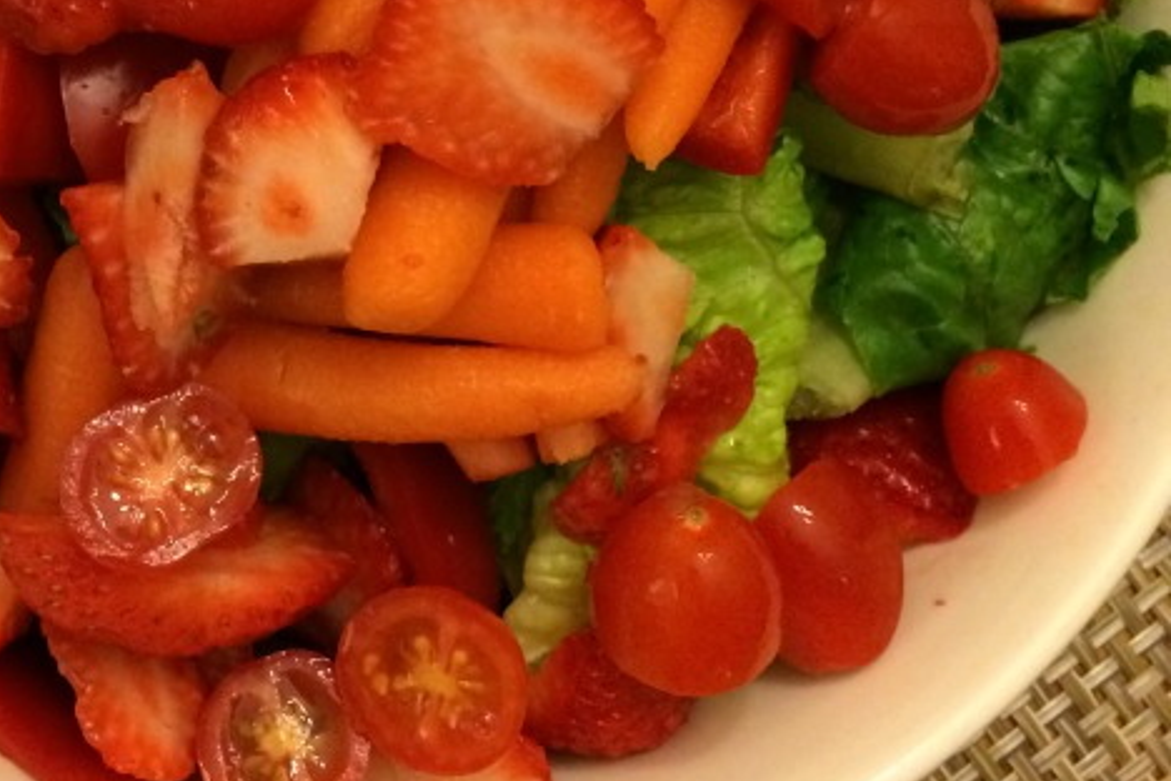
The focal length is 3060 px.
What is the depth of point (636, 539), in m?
0.357
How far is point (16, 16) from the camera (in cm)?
36.2
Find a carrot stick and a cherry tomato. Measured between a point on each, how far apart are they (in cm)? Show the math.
Carrot stick: at (409, 384), depth ≈ 35.8 cm
Cherry tomato: at (686, 594), depth ≈ 35.2 cm
Offset across the image ≈ 3.9 cm
Depth offset = 35.8 − 35.2 = 0.6 cm
Distance = √(offset across the image² + depth offset²) = √(3.9² + 0.6²) = 3.9 cm
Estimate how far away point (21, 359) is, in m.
0.379
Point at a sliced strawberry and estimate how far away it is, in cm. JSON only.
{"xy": [181, 589], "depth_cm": 36.1}
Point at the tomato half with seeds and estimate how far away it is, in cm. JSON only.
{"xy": [434, 679], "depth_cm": 36.0}
